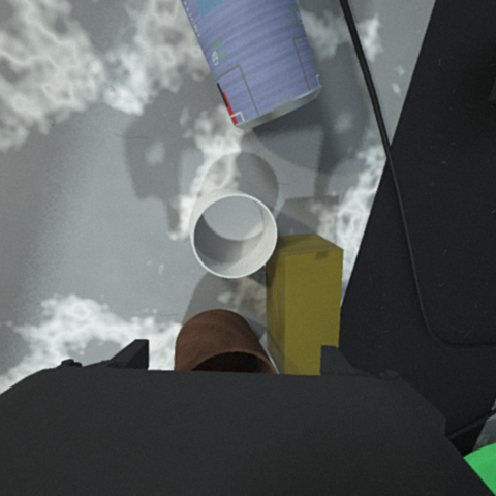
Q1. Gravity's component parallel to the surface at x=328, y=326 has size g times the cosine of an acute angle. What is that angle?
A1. ~90°.

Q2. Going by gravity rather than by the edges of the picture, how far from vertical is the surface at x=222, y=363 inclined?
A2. ~90°.

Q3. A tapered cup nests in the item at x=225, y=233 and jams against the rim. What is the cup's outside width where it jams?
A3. ~0.050 meters.

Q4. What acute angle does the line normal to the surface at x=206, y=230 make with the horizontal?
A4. ~90°.

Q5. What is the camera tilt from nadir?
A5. ~22°.

